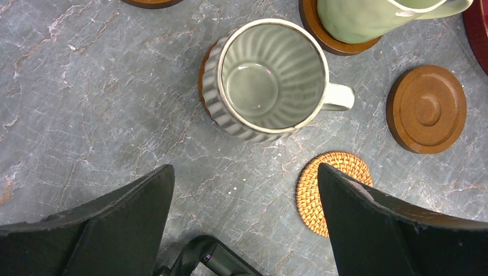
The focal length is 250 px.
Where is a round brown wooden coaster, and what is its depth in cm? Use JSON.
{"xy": [426, 102], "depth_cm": 30.6}
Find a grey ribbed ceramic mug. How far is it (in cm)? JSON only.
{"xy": [268, 89], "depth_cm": 25.8}
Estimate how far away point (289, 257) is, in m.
0.281
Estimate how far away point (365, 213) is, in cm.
8.9
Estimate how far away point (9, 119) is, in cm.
22.3
